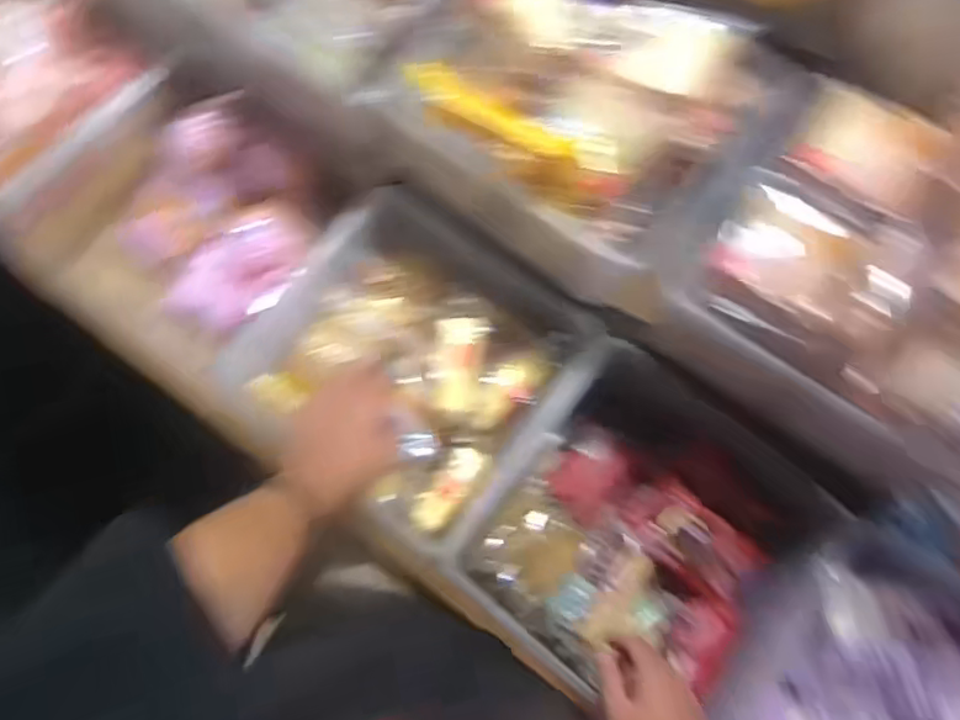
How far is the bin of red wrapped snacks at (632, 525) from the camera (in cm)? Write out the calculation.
Endpoints: (760, 437), (559, 687)
True span ~ 33.6 cm
Apparent span = sqrt((760 - 559)**2 + (687 - 437)**2) = 321 px
Focal length ~ 720 px
Depth = focal length * true span / apparent span = 720 * 33.6 / 321 = 75.4 cm
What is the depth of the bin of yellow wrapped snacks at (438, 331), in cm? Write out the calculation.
Endpoints: (302, 270), (534, 457)
True span ~ 32.5 cm
Apparent span = sqrt((534 - 302)**2 + (457 - 270)**2) = 298 px
Depth = focal length * true span / apparent span = 720 * 32.5 / 298 = 78.5 cm
